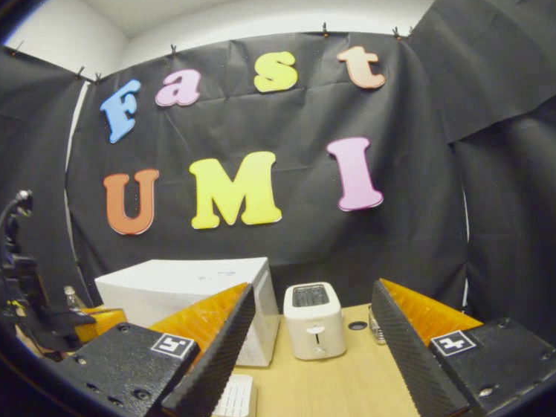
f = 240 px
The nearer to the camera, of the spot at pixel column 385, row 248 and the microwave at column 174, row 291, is the microwave at column 174, row 291.
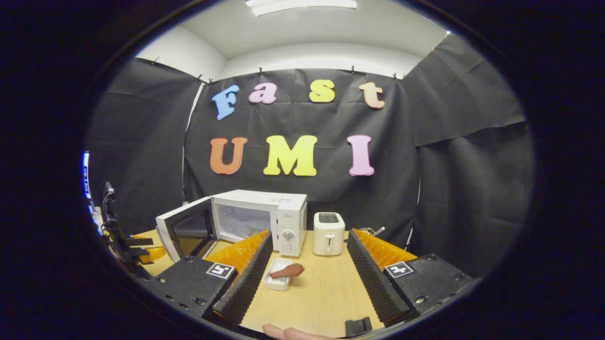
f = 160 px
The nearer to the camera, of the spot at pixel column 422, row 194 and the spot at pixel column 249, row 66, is the spot at pixel column 422, row 194.
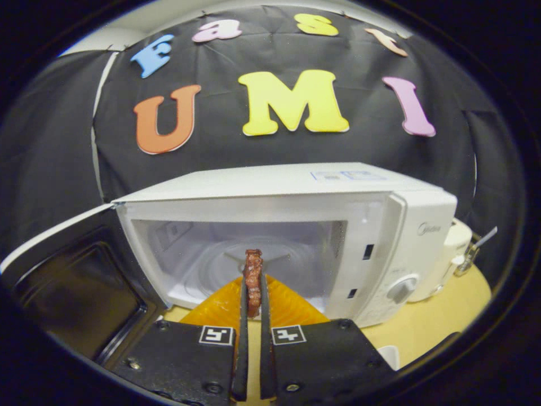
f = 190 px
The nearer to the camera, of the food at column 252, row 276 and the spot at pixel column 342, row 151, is the food at column 252, row 276.
